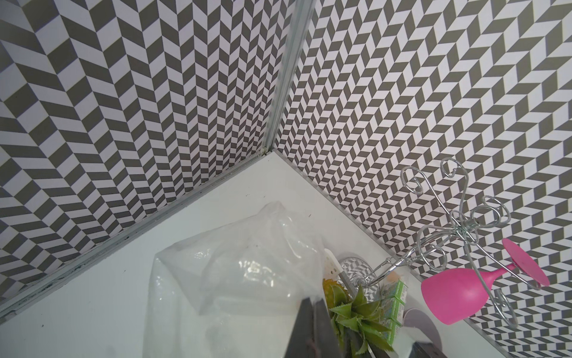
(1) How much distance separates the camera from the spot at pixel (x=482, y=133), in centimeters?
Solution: That's 40.1 centimeters.
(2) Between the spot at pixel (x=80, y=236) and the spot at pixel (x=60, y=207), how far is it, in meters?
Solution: About 0.086 meters.
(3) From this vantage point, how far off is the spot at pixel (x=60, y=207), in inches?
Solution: The camera is 12.2 inches from the spot at pixel (x=60, y=207).
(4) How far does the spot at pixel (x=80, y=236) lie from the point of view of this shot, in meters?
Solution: It's about 0.367 meters away.
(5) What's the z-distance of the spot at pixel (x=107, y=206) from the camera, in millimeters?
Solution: It's roughly 373 millimeters from the lens.
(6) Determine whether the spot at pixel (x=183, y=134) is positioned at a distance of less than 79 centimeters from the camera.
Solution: Yes
